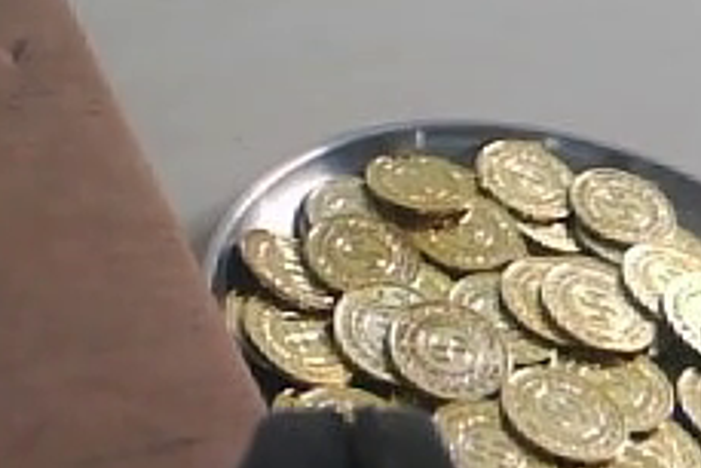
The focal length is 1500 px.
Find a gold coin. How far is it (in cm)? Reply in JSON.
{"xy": [558, 414], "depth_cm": 39.6}
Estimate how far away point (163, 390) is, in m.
0.234
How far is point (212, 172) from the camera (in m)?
0.468
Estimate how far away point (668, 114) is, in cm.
54.9
